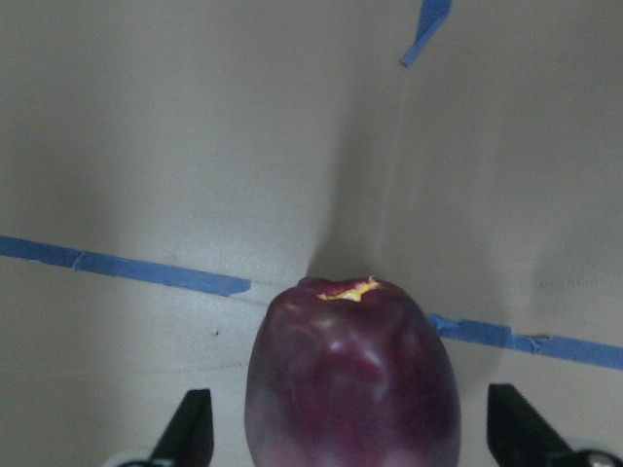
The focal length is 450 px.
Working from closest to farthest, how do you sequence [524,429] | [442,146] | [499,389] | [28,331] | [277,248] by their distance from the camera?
[524,429], [499,389], [442,146], [277,248], [28,331]

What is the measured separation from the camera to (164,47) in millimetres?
175

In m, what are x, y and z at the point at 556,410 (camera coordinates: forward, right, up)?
(0.190, 0.102, -0.074)

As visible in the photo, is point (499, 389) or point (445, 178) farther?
point (445, 178)

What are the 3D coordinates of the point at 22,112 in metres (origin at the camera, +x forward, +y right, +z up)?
(0.193, -0.124, 0.052)

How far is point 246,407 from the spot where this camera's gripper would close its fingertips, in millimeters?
36

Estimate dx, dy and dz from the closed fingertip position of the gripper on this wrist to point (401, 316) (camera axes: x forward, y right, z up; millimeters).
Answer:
(-12, 17, 30)

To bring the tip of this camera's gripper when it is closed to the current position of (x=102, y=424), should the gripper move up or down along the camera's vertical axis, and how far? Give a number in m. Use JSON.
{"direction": "down", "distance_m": 0.042}

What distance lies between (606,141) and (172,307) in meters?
0.187

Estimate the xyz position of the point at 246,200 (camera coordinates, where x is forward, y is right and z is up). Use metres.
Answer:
(0.187, -0.028, 0.013)

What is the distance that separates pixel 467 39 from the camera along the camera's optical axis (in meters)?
0.157

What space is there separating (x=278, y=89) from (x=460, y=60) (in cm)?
6.7

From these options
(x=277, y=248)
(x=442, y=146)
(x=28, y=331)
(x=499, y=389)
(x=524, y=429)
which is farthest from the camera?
(x=28, y=331)

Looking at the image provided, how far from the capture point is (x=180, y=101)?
7.08 inches

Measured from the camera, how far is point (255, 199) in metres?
0.186

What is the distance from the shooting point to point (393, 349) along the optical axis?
141mm

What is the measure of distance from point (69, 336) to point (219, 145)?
12.5 cm

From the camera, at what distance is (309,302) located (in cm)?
15.1

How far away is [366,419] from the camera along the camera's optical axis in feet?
0.445

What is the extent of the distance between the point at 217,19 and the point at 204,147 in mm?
48

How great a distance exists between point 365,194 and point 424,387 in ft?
0.245

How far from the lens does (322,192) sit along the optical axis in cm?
18.0

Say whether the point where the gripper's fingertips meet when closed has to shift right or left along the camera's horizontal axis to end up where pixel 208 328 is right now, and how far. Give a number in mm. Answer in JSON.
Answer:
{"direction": "left", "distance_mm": 60}

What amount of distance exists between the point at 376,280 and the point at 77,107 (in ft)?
0.469

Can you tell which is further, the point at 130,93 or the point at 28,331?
the point at 28,331

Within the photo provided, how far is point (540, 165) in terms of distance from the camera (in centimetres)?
16.4

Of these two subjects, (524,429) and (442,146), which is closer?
(524,429)
